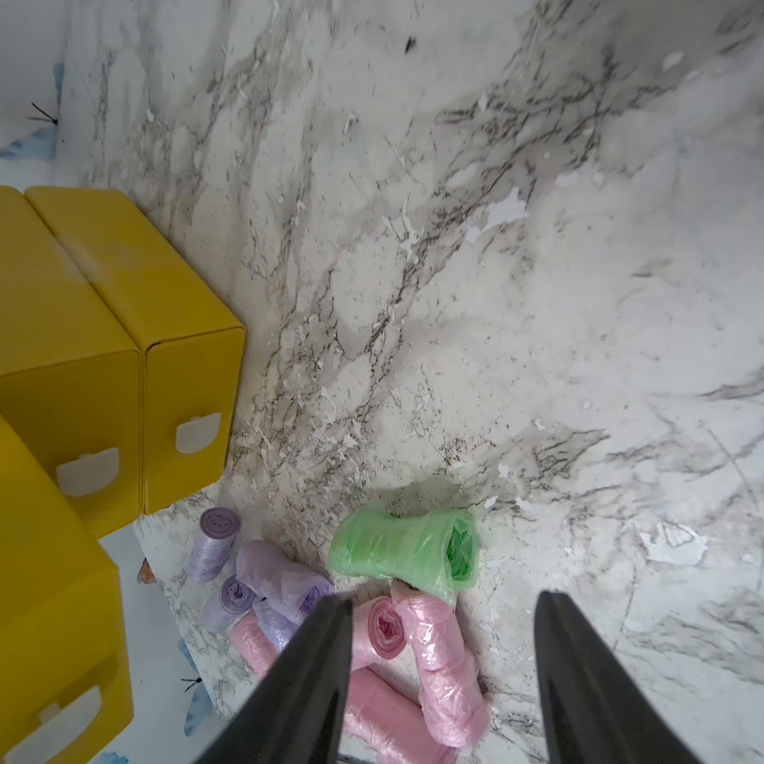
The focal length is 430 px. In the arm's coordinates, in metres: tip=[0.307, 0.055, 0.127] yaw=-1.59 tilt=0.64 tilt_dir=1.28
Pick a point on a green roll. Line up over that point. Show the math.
Green roll: at (423, 550)
Going straight down, the gripper lands at: (597, 429)
Gap right in the image ≈ -0.074 m
Gap up in the image ≈ -0.073 m
Image right, in the arm's axes = (cos(yaw), sin(yaw)) = (cos(-1.59), sin(-1.59)) = (-0.019, -1.000)
Image up, in the arm's axes = (-sin(yaw), cos(yaw)) = (1.000, -0.019)
Move = gap right · image right + gap up · image up = -0.074 · (-0.019, -1.000) + (-0.073) · (1.000, -0.019) = (-0.072, 0.075) m
Target = tip + move = (0.307, 0.055) + (-0.072, 0.075) = (0.235, 0.130) m
Length of the move = √((-0.072)² + 0.075²) = 0.104 m
Lined up before moving (within 0.02 m)? 0.104 ≥ 0.02, so no
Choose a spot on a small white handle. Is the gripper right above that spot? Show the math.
Small white handle: at (197, 431)
Going straight down, the gripper lands at: (597, 429)
Gap right in the image ≈ -0.305 m
Gap up in the image ≈ -0.068 m
Image right, in the arm's axes = (cos(yaw), sin(yaw)) = (cos(-1.59), sin(-1.59)) = (-0.019, -1.000)
Image up, in the arm's axes = (-sin(yaw), cos(yaw)) = (1.000, -0.019)
Move = gap right · image right + gap up · image up = -0.305 · (-0.019, -1.000) + (-0.068) · (1.000, -0.019) = (-0.062, 0.306) m
Target = tip + move = (0.307, 0.055) + (-0.062, 0.306) = (0.245, 0.361) m
Length of the move = √((-0.062)² + 0.306²) = 0.312 m
Lined up (within 0.02 m)? 0.312 ≥ 0.02, so no
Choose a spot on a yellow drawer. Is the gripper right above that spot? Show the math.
Yellow drawer: at (189, 335)
Going straight down, the gripper lands at: (597, 429)
Gap right in the image ≈ -0.269 m
Gap up in the image ≈ 0.014 m
Image right, in the arm's axes = (cos(yaw), sin(yaw)) = (cos(-1.59), sin(-1.59)) = (-0.019, -1.000)
Image up, in the arm's axes = (-sin(yaw), cos(yaw)) = (1.000, -0.019)
Move = gap right · image right + gap up · image up = -0.269 · (-0.019, -1.000) + 0.014 · (1.000, -0.019) = (0.019, 0.269) m
Target = tip + move = (0.307, 0.055) + (0.019, 0.269) = (0.326, 0.324) m
Length of the move = √(0.019² + 0.269²) = 0.270 m
Lined up (within 0.02 m)? 0.270 ≥ 0.02, so no
